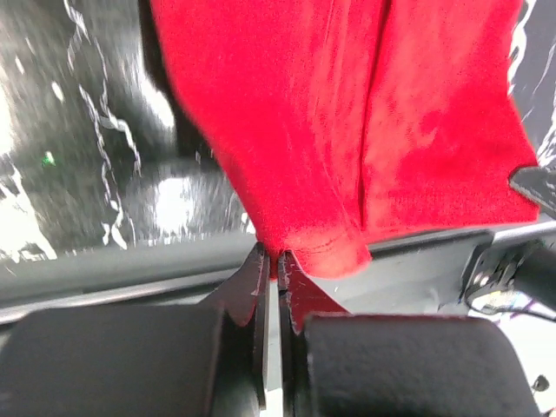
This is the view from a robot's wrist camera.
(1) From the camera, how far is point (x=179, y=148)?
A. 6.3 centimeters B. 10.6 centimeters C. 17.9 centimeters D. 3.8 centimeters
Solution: C
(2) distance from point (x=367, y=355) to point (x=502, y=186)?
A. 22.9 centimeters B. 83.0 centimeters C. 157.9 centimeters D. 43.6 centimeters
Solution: A
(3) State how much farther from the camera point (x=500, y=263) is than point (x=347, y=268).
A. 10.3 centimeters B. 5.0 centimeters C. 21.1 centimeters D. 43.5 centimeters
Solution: C
